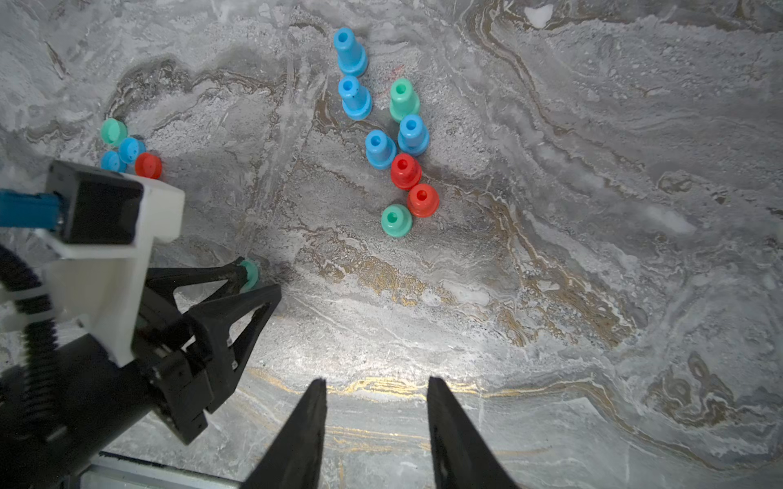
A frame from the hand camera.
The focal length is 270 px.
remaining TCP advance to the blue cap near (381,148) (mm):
155
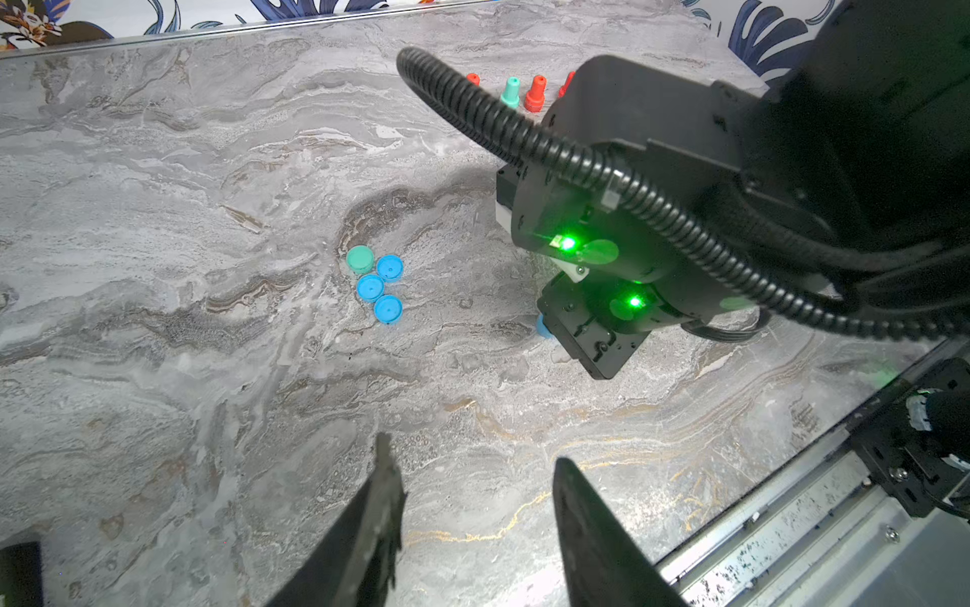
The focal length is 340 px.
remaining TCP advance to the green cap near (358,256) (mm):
255
